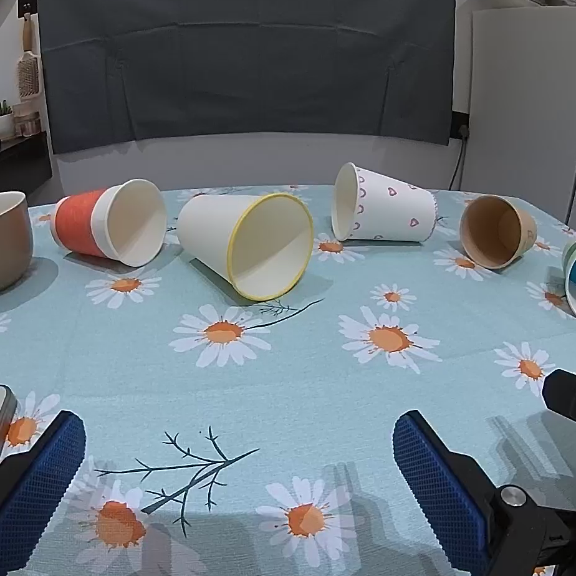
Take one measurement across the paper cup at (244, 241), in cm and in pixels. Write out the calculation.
Physical size ≈ 7.0 cm
Opposite edges: (244, 195), (245, 298)
Size in pixels = √((245 − 244)² + (298 − 195)²) = 103 px
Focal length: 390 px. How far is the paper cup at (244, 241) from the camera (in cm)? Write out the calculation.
Distance from the camera = focal length × physical size / size in pixels = 390 × 7.0 / 103 = 26.5 cm
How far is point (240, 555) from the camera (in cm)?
12.0
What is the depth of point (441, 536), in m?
0.071
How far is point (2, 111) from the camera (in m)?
0.794
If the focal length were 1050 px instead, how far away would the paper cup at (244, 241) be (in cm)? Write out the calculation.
Distance from the camera = focal length × physical size / size in pixels = 1050 × 7.0 / 103 = 71.4 cm
